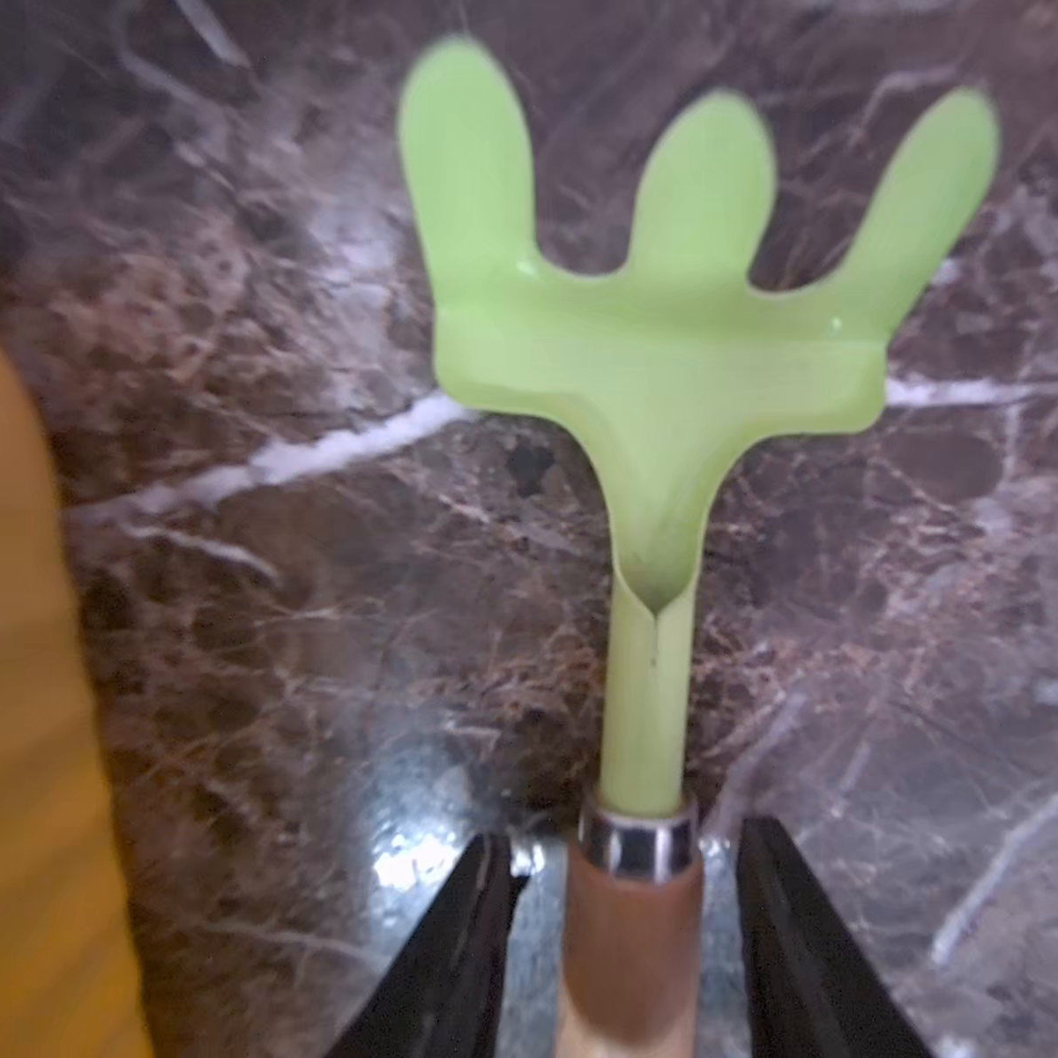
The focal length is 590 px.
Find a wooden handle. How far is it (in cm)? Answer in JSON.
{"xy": [630, 923], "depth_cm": 8.8}
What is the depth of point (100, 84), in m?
0.090
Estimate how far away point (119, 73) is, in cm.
9.0
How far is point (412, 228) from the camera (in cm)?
9.5
